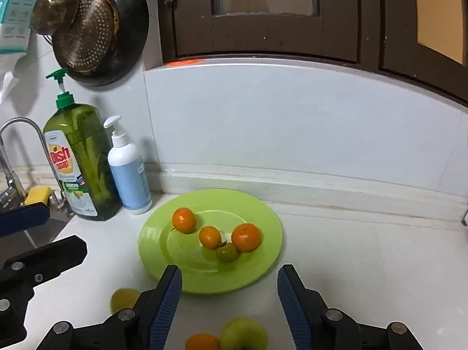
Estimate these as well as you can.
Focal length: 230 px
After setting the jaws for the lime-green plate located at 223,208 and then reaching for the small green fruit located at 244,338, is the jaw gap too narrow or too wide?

Too wide.

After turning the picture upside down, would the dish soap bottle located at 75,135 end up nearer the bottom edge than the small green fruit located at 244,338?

Yes.

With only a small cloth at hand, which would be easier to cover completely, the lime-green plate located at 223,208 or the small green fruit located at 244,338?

The small green fruit.

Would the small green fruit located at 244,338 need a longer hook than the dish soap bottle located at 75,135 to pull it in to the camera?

No.

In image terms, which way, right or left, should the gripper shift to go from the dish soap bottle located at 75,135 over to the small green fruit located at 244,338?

Right.

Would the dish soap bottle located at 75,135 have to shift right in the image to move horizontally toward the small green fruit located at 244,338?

Yes.

